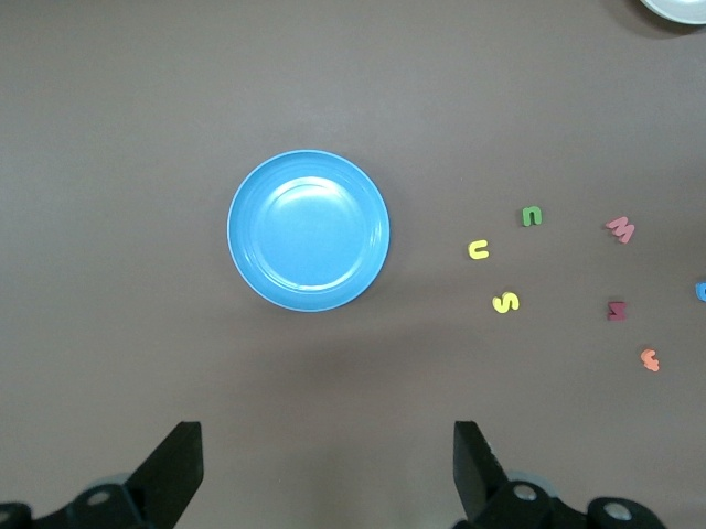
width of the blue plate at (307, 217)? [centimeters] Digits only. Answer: 19.8
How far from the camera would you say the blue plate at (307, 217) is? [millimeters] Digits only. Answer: 536
